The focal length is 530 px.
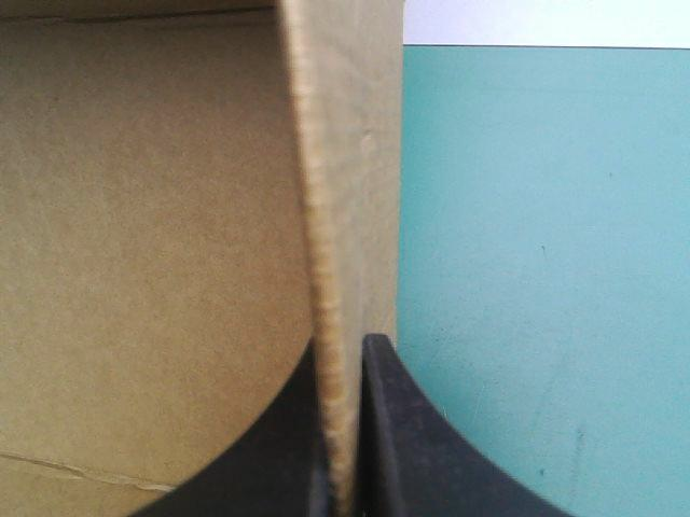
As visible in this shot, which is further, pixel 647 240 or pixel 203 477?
pixel 647 240

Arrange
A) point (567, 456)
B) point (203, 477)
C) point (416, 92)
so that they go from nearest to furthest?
1. point (203, 477)
2. point (567, 456)
3. point (416, 92)

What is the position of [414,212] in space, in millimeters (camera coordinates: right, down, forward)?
(65, -19, 488)

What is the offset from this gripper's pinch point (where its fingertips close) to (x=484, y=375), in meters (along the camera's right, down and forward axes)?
(0.108, 0.078, 0.293)

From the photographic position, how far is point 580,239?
44.2cm

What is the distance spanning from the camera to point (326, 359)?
90 millimetres

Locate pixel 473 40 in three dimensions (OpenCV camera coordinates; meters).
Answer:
(0.135, -0.201, 0.557)

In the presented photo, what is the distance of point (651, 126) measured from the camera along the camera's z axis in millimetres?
469

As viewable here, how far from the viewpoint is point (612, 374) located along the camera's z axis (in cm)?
39.5

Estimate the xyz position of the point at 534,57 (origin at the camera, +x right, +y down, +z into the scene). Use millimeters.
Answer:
(187, -174, 529)

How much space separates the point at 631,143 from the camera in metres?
0.467

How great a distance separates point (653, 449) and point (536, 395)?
0.081m

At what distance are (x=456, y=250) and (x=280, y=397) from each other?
0.388 metres

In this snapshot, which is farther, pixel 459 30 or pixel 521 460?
pixel 459 30

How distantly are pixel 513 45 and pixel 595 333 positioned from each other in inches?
11.71

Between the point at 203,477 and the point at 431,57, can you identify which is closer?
the point at 203,477

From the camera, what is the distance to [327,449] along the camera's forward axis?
7.8 cm

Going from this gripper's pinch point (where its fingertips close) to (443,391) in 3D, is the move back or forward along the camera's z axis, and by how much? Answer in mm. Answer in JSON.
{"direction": "forward", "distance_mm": 294}

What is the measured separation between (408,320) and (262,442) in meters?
0.379

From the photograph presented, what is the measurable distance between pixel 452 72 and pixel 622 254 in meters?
0.242

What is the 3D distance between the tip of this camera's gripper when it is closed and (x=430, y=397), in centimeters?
31.8

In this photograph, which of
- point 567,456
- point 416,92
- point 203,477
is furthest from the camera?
point 416,92

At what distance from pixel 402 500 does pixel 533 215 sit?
0.430 meters

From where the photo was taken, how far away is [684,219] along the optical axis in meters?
0.430

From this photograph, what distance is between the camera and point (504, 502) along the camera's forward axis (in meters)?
0.062

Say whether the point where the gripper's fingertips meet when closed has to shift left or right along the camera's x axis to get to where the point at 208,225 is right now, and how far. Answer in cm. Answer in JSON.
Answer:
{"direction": "left", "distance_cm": 4.3}

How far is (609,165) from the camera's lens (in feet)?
1.520
